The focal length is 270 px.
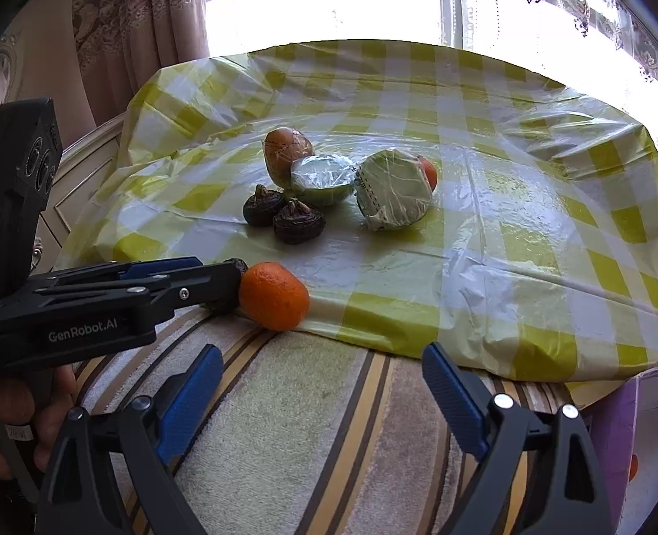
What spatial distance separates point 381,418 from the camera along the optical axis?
0.343ft

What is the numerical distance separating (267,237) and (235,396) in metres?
0.14

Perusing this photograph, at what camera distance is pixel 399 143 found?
13.25 inches

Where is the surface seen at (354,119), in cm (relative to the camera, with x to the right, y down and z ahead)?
(4.7, -26.6, 42.9)

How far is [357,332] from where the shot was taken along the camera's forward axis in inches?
5.91

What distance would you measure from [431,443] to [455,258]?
0.13 m

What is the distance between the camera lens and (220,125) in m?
0.45

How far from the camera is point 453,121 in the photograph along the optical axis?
40.2 centimetres

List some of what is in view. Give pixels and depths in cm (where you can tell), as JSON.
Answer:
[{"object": "mandarin", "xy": [274, 295], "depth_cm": 13.8}, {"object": "purple box", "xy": [629, 423]}, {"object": "yellow checked cloth", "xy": [498, 118], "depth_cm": 38.5}, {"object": "striped cushion", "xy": [324, 445], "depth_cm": 9.4}]

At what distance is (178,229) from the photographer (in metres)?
0.23

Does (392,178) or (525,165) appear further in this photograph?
(525,165)

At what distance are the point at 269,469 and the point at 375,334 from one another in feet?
0.30

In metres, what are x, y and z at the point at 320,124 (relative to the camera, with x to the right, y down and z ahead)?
(-0.014, -0.248, 0.418)

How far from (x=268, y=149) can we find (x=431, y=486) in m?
0.27

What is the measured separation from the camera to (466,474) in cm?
7.8

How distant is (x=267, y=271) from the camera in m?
0.14

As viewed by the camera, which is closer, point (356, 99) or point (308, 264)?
point (308, 264)

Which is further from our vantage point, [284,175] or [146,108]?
[146,108]
